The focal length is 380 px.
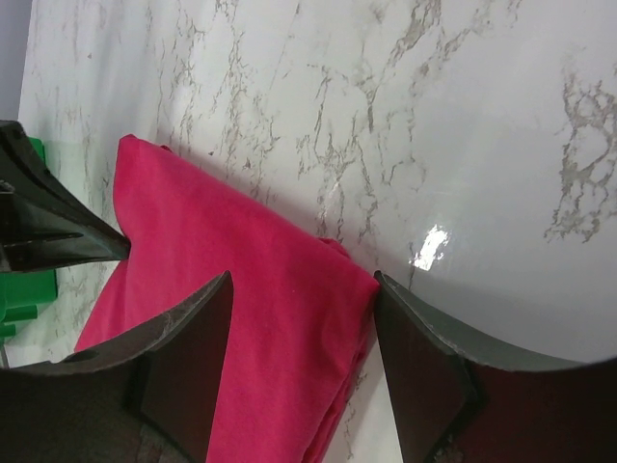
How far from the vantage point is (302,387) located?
0.158m

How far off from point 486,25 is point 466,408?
0.406 feet

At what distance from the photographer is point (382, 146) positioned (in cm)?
15.4

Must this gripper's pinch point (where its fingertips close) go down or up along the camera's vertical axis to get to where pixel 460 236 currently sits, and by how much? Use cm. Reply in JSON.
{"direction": "up", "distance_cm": 1.9}

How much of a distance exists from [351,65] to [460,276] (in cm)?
10.1

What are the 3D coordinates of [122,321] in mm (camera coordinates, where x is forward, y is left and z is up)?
(283, 139, -67)

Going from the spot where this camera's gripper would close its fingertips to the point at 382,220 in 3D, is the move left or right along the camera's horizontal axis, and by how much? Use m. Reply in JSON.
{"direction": "right", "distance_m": 0.033}

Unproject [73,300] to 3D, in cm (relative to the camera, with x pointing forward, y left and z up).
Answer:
(40.9, 25.5, -7.4)

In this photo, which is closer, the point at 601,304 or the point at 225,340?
the point at 601,304

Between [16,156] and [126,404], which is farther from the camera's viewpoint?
[16,156]

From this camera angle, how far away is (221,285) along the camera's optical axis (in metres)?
0.132

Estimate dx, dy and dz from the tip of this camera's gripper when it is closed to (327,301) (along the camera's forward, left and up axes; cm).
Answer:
(0.6, -1.0, -0.8)

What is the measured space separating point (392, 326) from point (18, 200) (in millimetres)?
269

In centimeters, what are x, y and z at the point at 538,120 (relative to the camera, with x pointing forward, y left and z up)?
(11.7, -7.3, 3.5)

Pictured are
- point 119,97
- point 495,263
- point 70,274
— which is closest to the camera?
point 495,263

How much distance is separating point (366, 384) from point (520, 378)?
118 millimetres

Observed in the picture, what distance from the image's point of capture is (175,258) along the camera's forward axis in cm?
22.9

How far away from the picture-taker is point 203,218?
208mm

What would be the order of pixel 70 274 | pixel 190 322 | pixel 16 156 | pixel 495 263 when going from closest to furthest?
pixel 190 322
pixel 495 263
pixel 16 156
pixel 70 274

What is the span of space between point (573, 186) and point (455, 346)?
69mm

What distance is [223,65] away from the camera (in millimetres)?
229

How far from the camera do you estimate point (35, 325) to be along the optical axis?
1.692ft

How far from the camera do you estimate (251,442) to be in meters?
0.176

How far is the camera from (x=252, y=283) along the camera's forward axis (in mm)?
180

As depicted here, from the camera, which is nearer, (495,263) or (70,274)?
(495,263)

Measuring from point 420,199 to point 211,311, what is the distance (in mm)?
86

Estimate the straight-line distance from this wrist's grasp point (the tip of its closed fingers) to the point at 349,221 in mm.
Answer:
36
